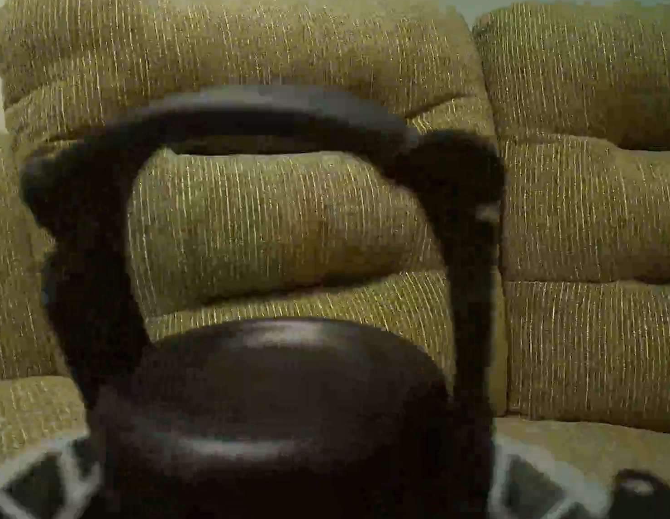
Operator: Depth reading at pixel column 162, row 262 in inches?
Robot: 19.6 in
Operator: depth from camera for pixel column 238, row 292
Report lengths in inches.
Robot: 21.8 in
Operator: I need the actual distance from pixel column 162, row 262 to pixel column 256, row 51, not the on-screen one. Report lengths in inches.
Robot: 11.9 in
